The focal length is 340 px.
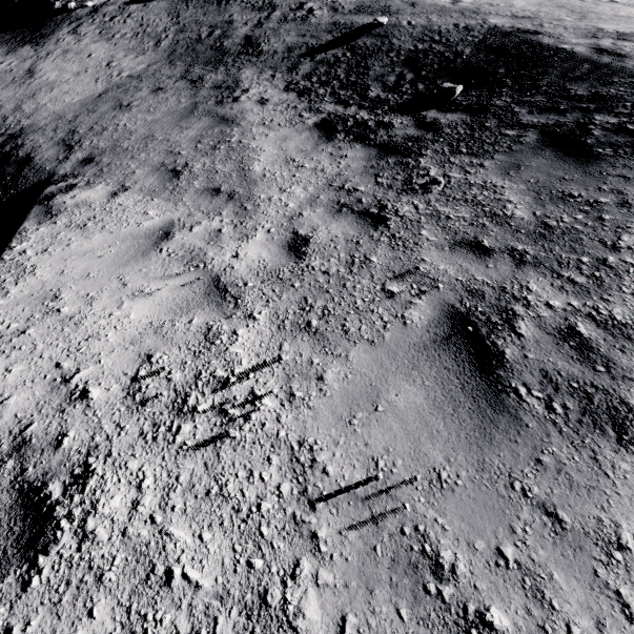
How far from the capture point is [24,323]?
10.8 feet

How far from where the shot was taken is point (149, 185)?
6108 mm

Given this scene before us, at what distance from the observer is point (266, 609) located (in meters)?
1.68

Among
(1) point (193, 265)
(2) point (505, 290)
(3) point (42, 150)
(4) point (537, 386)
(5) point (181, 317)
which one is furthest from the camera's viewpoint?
(3) point (42, 150)

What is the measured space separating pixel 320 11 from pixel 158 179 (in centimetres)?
1126

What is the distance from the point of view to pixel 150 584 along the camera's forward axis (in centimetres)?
176

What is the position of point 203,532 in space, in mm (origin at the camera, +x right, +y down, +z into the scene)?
(-640, 1217, 1925)

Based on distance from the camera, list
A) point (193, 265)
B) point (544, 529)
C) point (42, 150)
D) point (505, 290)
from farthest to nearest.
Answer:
point (42, 150), point (193, 265), point (505, 290), point (544, 529)

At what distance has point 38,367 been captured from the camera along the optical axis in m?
2.82

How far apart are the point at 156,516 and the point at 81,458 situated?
703mm

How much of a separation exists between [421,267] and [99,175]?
6906 millimetres

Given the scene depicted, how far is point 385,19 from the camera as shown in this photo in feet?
32.7

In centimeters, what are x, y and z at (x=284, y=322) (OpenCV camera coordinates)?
(-31, 5, 319)

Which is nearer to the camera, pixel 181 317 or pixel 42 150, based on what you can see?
pixel 181 317

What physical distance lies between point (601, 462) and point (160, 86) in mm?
12855

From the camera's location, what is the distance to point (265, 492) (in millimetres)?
2078

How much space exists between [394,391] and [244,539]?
1.33 meters

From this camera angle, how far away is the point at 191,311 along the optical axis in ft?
10.9

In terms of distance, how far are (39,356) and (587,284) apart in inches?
188

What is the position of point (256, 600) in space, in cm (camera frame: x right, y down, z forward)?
(-30, 142, 170)

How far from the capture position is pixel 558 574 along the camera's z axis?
161 centimetres

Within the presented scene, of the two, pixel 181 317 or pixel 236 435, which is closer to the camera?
pixel 236 435

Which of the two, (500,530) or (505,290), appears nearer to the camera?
(500,530)
